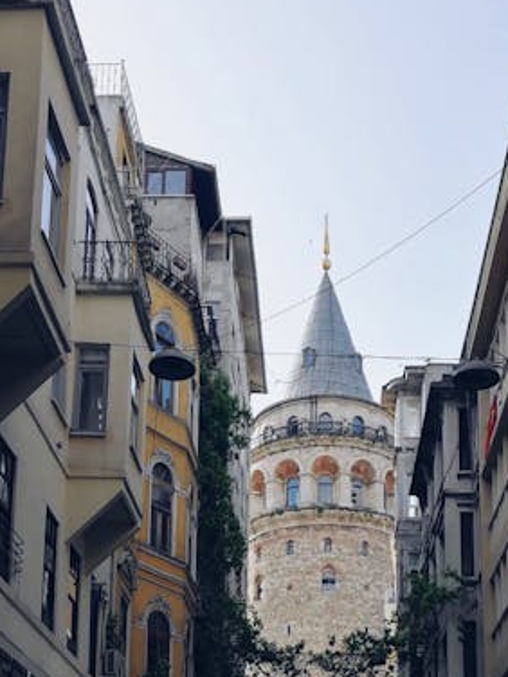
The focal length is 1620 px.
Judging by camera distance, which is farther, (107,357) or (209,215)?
(209,215)

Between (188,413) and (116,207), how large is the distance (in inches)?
503

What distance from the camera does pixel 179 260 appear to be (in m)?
44.9

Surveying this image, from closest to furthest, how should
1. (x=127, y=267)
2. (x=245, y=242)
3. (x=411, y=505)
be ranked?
(x=127, y=267) → (x=245, y=242) → (x=411, y=505)

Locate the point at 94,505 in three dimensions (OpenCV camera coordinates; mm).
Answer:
(-2612, 2731, 26614)

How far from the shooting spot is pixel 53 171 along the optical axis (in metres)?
21.8

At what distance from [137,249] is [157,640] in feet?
39.6

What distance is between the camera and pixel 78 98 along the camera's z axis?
72.8 feet

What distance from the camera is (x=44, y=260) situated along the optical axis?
1962 cm

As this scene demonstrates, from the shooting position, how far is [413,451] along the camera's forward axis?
73939mm

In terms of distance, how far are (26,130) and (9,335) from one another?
2.51 metres

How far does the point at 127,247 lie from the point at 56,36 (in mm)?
11361

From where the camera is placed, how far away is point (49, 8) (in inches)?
768

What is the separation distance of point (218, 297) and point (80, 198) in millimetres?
33355

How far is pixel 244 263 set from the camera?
6850 cm

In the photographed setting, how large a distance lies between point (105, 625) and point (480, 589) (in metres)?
18.3

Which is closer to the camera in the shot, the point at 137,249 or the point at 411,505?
the point at 137,249

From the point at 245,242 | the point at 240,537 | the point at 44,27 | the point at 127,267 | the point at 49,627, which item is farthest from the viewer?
the point at 245,242

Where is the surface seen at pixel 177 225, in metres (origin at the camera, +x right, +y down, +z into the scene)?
(-2.26, -3.32, 48.03)

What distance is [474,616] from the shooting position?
4771cm

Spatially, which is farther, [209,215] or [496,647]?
[209,215]

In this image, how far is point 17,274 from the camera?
18400mm

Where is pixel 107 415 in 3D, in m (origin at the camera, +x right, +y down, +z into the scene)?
(-2.47, 1.29, 27.32)
